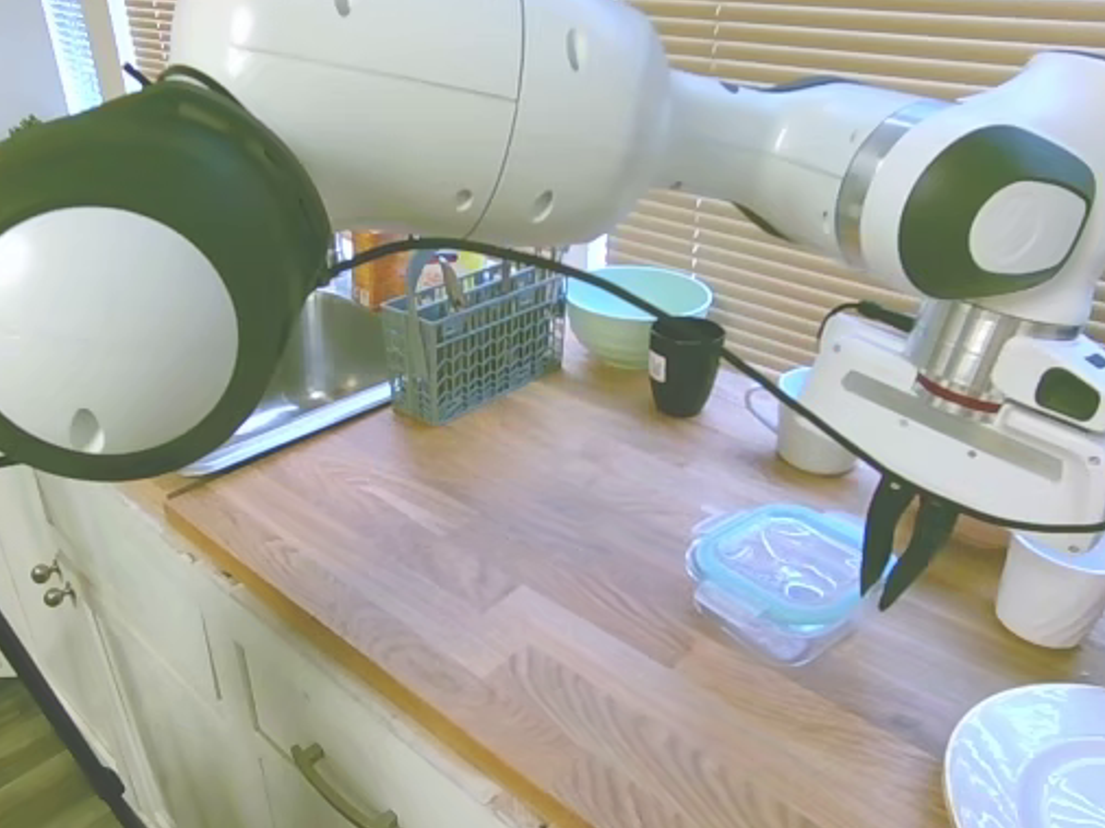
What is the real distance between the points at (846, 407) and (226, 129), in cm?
45.3
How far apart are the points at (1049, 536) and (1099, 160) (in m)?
0.21
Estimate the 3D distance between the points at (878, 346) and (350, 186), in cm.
38.9
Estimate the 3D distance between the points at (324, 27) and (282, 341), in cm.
10.1
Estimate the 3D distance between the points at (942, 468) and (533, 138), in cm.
37.1
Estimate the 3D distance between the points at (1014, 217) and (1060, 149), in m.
0.04
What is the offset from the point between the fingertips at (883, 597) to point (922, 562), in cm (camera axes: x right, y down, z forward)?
1.2, -2.9, -3.3
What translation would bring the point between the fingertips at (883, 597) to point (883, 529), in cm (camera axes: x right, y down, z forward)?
-0.9, -4.9, -2.1
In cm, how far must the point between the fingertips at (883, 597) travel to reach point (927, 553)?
5.5
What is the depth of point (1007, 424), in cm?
50.1
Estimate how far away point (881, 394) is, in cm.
56.0
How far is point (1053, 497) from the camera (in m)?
0.49
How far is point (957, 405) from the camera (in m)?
0.52
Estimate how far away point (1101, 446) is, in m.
0.46
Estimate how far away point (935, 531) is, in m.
0.55
